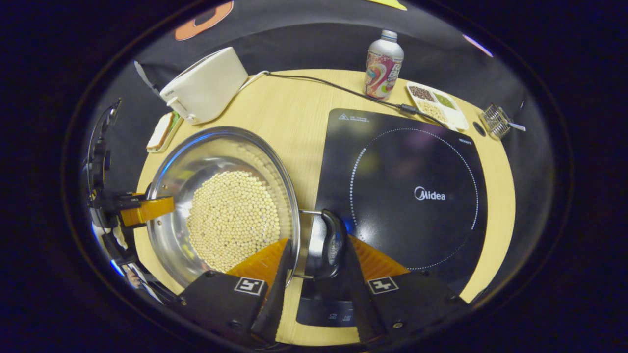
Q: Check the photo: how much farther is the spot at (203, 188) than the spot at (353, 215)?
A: about 56 mm
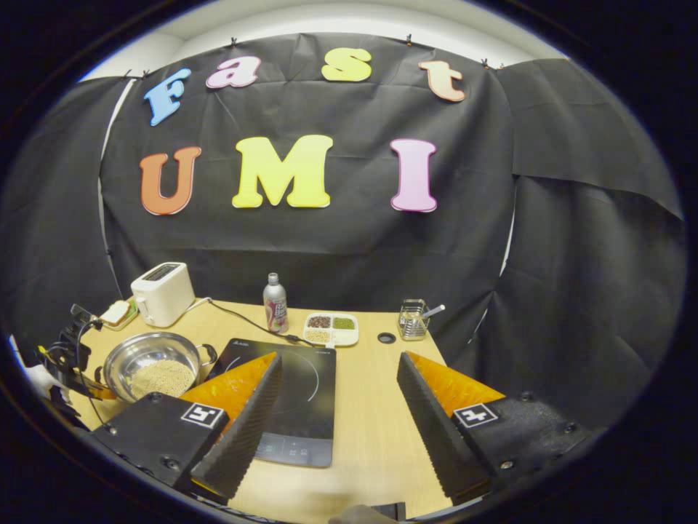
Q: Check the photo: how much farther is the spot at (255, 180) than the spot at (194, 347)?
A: about 344 mm
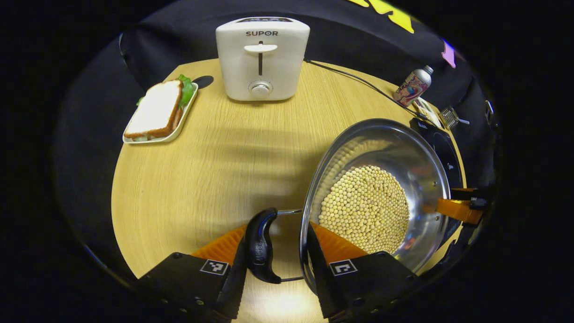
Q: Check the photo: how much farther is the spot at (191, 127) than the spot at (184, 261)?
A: about 142 mm
